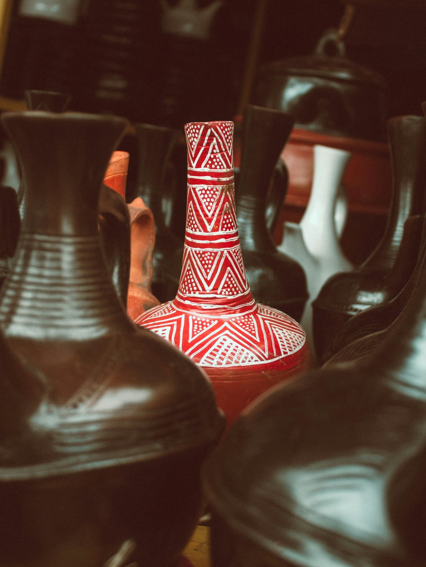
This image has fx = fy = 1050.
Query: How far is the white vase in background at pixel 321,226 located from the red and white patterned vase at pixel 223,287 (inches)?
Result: Straight line: 14.5 inches.
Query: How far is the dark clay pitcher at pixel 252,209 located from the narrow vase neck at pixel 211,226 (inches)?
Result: Straight line: 7.5 inches.
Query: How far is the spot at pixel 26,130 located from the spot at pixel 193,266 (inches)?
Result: Straight line: 9.5 inches.
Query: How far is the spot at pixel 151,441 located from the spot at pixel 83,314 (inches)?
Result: Straight line: 3.7 inches.
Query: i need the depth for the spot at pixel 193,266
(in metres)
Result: The camera is 0.870 metres from the spot at pixel 193,266.
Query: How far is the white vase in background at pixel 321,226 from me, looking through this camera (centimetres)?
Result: 120.6 centimetres or so.
